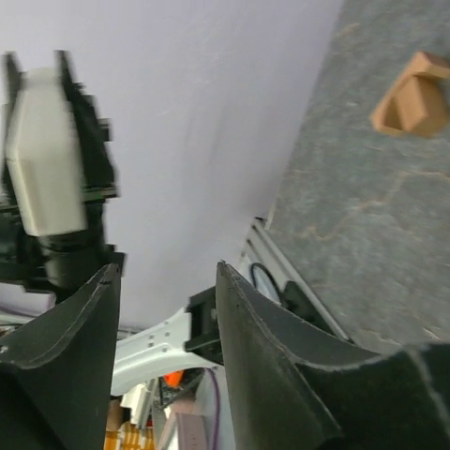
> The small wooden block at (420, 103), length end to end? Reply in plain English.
That's around 5.7 centimeters.
